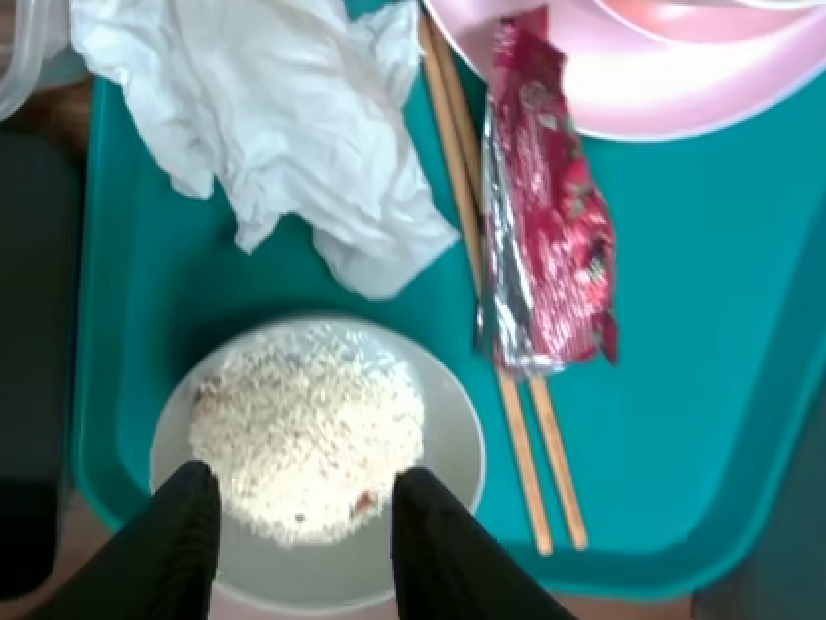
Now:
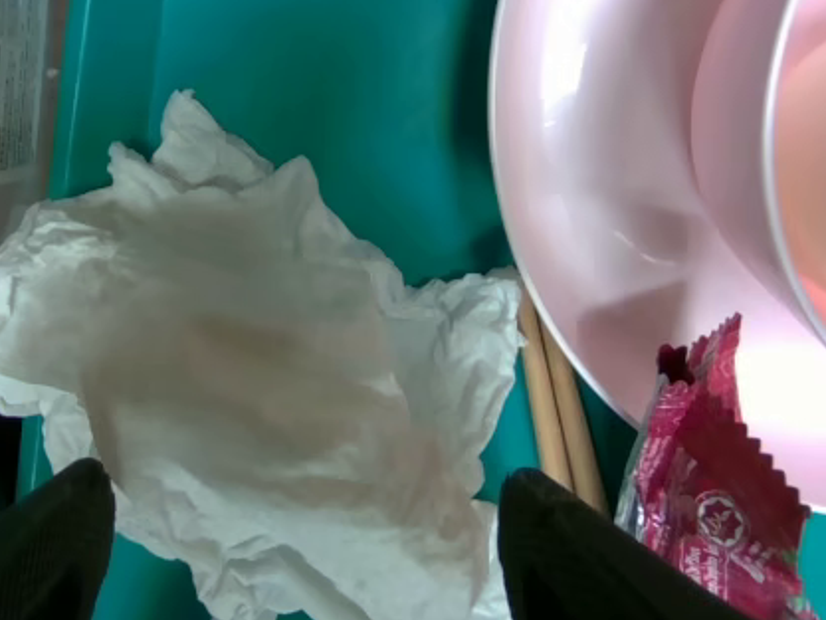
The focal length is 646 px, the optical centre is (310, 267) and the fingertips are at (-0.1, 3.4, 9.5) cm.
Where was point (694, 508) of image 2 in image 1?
[519, 94]
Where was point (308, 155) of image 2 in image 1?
out of view
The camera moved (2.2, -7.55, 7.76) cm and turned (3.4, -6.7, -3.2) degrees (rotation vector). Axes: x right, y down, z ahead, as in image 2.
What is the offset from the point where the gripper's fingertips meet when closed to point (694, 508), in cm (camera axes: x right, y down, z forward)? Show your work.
In image 1: (519, 94)
Lens distortion: small
With the camera's turn undone = (519, 94) rotated by (-3.4, 6.7, 3.2) degrees = (611, 142)
Shift in y = 142 - 508 = -366 px
Pixels from centre = 142 - 267 = -125 px
Depth = (focal length * move down - pixels from centre * move ahead) / shift = (646 * (-7.55) - (-125) * 7.76) / (-366) = (-4877.3 - (-970)) / (-366) = -3907.3 / (-366) = 10.7 cm
Right of the camera = (x - centre x) * depth / focal length = (694 - 310) * 10.7 / 646 = 6.4 cm
Down from the camera = (y - centre y) * depth / focal length = (508 - 267) * 10.7 / 646 = 4.0 cm
Offset = (right, down, depth) - fingertips = (6.4, 4.0, 10.7) - (-0.1, 3.4, 9.5) = (6.5, 0.6, 1.2) cm
Between the fingers? no
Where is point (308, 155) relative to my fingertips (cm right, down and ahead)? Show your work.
In image 1: out of view, so can't triangulate
Depth ≈ 15.1 cm
Right of the camera = (x - centre x) * depth / focal length = (308 - 310) * 15.1 / 646 = 0.0 cm
Down from the camera = (y - centre y) * depth / focal length = (155 - 267) * 15.1 / 646 = -2.6 cm
Offset = (right, down, depth) - fingertips = (0.0, -2.6, 15.1) - (-0.1, 3.4, 9.5) = (0.1, -6.0, 5.6) cm
Between the fingers? no
